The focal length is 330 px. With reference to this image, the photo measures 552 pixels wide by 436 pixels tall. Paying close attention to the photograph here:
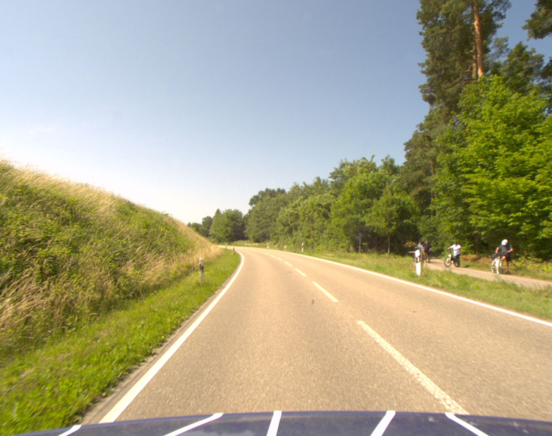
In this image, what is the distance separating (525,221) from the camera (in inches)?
697

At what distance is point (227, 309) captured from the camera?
8255 millimetres

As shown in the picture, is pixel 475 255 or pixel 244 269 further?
pixel 475 255

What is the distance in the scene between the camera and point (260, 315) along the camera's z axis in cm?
752

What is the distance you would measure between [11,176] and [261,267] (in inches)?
523

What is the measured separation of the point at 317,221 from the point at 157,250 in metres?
34.8

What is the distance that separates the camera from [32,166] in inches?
501

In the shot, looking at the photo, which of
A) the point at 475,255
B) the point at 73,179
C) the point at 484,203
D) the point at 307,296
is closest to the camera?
the point at 307,296

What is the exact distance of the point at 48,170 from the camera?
12.6 m

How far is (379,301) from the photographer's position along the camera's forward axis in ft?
27.9

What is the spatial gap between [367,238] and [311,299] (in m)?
29.0

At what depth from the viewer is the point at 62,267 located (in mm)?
8111

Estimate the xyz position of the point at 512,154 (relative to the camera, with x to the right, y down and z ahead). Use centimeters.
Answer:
(1266, -333, 1813)

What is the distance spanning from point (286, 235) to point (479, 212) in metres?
47.0

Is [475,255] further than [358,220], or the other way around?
[358,220]

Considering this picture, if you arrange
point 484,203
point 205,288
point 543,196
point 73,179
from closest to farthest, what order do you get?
point 205,288, point 73,179, point 543,196, point 484,203

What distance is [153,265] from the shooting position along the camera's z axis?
12426 millimetres

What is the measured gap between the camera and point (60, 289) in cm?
705

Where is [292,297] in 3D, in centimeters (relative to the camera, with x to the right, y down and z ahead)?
(48, 236, 974)

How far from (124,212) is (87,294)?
13.0 m

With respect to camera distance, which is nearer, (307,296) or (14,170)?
(307,296)

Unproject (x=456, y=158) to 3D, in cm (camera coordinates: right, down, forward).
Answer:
(1087, -353, 2037)

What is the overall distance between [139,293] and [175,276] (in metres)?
3.95
